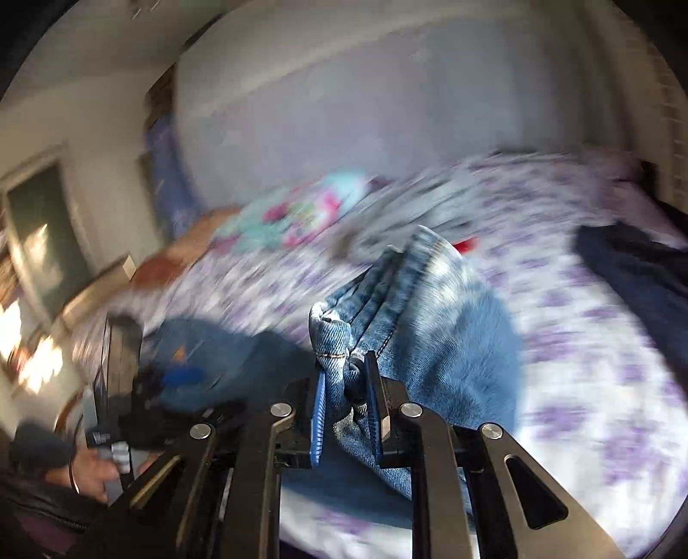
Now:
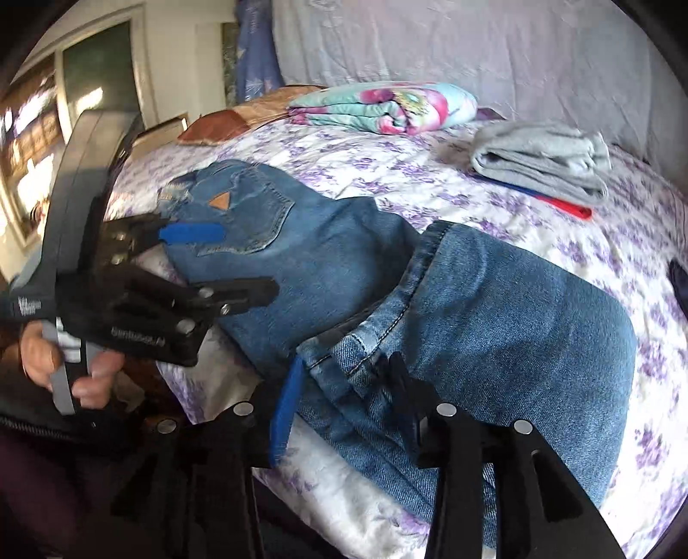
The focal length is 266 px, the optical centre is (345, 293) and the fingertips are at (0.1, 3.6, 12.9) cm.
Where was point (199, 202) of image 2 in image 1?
[166, 356]
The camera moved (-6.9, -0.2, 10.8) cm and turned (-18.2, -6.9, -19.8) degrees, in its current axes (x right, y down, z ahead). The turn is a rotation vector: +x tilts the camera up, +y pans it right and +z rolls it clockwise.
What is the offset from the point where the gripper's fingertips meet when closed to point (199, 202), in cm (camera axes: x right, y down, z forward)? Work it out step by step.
In image 1: (166, 356)
Lens distortion: too large to triangulate
Depth ≈ 23.4 cm
Right of the camera ≈ -15.1 cm
Down from the camera ≈ -9.4 cm
From the fingertips = (right, down, depth) − fingertips = (-15.1, -9.4, 23.4) − (0.1, 3.6, 12.9) = (-15.2, -13.0, 10.5) cm
Between the fingers? no
